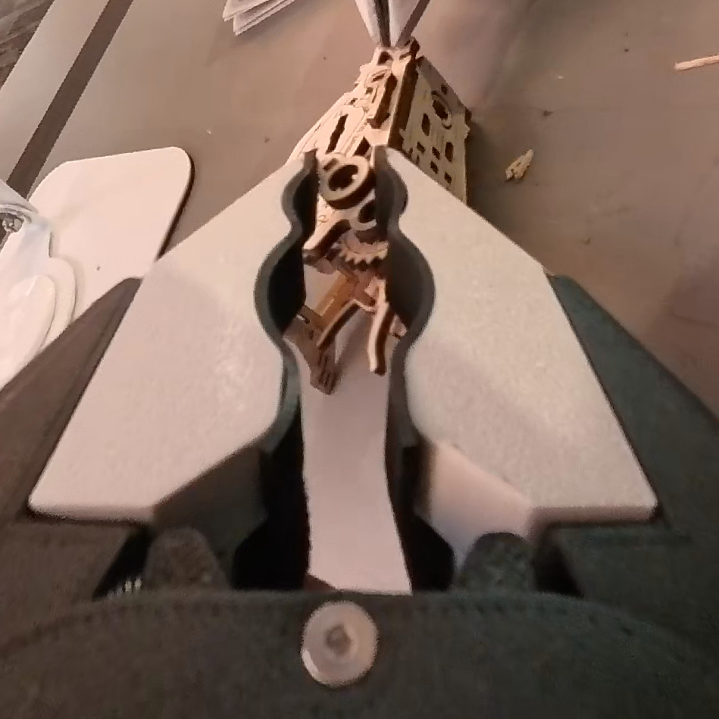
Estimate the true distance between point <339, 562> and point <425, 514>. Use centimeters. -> 11.4 centimeters
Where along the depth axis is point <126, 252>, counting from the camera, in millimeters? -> 301 millimeters
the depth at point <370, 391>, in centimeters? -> 20.1 centimeters
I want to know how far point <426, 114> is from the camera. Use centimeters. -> 17.7 centimeters
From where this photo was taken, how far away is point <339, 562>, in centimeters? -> 19.0 centimeters
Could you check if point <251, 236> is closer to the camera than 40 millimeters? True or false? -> false
